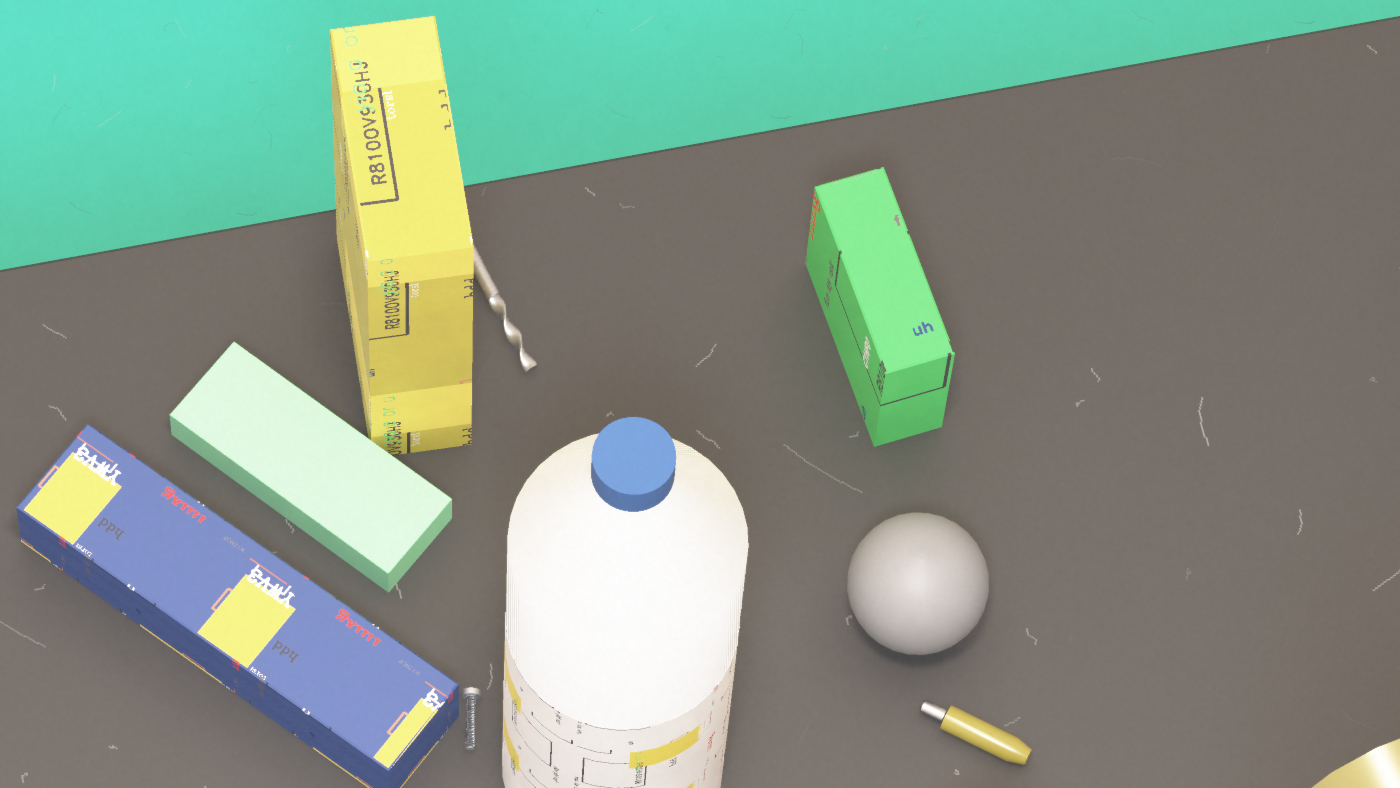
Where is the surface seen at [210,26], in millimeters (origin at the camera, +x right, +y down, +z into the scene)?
(-261, -196, 3459)

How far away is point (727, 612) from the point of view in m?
2.366

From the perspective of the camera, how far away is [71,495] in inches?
101.47

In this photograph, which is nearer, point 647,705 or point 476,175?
point 647,705

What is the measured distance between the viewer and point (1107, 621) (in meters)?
2.612

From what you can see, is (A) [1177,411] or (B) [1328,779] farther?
(A) [1177,411]

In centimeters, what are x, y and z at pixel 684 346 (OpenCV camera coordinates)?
(-0.6, -1.9, 265.4)

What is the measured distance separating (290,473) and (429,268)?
166 mm

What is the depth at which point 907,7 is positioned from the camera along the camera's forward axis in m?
3.480

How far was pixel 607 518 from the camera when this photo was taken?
231.3cm

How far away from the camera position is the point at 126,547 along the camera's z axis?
256.9 cm

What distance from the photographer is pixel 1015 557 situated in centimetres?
262.2

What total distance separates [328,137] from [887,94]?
0.980 ft

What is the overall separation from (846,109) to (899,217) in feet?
2.816

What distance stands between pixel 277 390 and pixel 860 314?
23.9 cm

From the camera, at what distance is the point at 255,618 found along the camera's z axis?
2.559 metres
